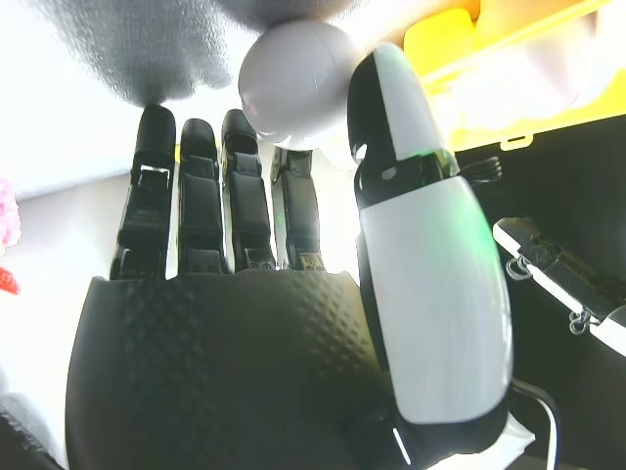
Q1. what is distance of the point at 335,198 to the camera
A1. Around 40.4 cm.

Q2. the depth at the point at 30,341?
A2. 28.4 cm, roughly.

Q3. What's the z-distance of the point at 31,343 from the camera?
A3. Around 28.4 cm.

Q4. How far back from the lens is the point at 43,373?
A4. Roughly 29.4 cm.

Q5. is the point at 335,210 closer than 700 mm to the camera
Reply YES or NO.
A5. YES

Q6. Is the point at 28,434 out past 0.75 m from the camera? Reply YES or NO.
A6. NO

